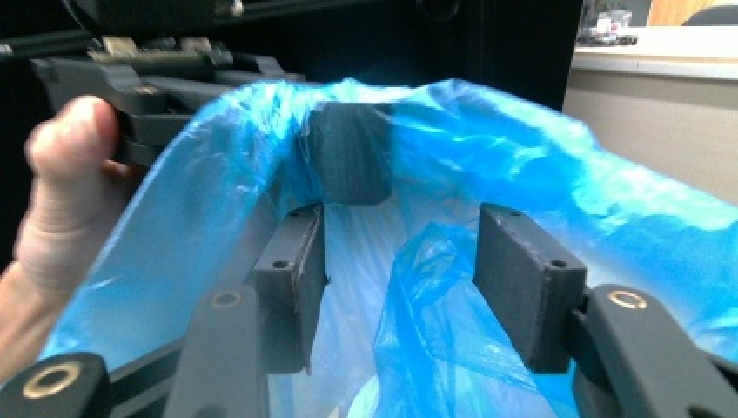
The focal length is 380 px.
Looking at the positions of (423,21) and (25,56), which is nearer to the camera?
(25,56)

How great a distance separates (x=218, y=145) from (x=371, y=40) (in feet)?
5.071

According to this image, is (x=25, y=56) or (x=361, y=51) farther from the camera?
(x=361, y=51)

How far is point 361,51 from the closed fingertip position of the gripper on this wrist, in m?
1.491

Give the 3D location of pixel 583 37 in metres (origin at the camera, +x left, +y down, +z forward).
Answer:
(-0.967, -0.768, 1.685)

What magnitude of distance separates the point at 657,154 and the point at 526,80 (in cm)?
57.5

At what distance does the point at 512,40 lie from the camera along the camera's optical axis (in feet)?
4.677

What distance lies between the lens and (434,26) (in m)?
1.623

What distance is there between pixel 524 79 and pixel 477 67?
0.223m

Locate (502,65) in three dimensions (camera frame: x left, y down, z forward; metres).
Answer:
(-0.532, -0.569, 1.499)

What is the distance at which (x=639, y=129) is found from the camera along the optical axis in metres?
1.460

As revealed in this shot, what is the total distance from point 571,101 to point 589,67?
0.163 m

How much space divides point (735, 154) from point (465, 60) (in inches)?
39.02

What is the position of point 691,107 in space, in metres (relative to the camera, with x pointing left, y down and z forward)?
(-1.109, -0.348, 1.288)

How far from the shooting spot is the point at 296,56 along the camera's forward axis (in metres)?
1.317

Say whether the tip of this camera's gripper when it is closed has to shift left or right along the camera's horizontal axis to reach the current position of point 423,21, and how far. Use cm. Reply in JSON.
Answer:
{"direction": "right", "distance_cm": 22.7}

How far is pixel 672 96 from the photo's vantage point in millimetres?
1325

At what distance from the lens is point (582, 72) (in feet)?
5.152

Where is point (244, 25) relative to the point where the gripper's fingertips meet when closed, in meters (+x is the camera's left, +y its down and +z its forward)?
(0.395, -0.579, 1.063)

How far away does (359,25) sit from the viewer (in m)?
1.417

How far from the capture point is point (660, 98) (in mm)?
1360

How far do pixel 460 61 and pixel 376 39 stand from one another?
40.4 centimetres

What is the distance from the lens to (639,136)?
146.9cm
